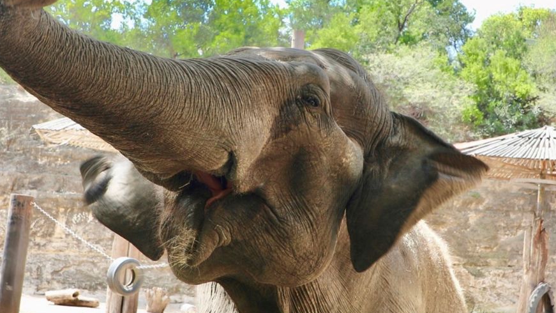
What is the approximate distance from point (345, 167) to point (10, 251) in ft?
15.5

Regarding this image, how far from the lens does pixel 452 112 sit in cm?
2090

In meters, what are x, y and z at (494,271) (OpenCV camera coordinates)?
(4.51, 2.39, 16.68)

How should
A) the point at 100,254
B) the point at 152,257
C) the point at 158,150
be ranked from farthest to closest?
the point at 100,254 > the point at 152,257 > the point at 158,150

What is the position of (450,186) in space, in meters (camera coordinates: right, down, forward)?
(0.43, 0.07, 1.98)

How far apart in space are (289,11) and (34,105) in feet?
54.2

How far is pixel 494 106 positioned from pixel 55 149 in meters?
11.9

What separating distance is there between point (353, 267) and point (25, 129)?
18.1 metres

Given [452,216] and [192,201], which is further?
[452,216]

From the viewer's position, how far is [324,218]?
1.85 meters

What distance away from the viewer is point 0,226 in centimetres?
1736

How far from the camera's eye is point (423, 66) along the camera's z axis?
23103 millimetres

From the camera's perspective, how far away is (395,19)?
100 feet

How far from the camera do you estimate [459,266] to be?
16.0m

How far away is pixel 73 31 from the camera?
1328mm

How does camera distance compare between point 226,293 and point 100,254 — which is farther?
point 100,254

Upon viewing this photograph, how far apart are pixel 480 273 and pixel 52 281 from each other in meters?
9.01

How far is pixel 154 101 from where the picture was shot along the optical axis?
4.80 feet

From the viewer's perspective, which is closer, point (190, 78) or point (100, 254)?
point (190, 78)

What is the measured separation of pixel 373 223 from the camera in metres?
1.93

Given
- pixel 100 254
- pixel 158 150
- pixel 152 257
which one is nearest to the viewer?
pixel 158 150

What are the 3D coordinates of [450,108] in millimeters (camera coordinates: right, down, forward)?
(4529, -1247, 20854)

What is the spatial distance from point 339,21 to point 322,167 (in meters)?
27.5
